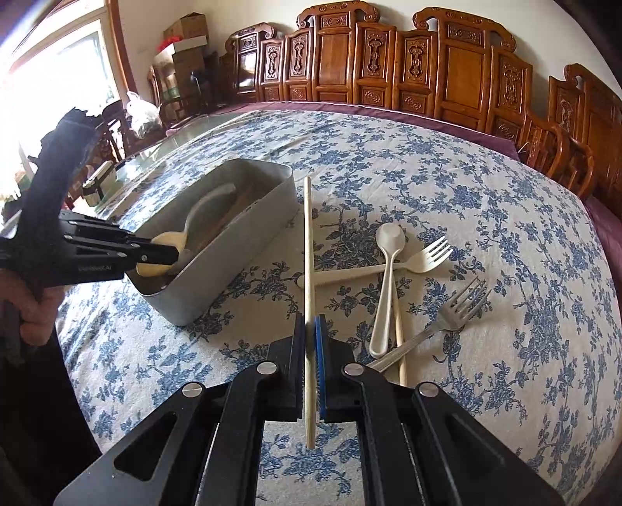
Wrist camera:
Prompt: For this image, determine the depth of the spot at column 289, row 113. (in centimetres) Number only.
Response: 60.9

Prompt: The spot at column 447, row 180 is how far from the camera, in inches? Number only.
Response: 12.4

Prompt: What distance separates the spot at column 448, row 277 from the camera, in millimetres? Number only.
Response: 205

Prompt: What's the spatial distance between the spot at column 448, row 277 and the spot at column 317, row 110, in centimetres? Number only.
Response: 109.3

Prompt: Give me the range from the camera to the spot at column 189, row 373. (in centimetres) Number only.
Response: 17.0

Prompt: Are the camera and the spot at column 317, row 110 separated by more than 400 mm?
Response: Yes

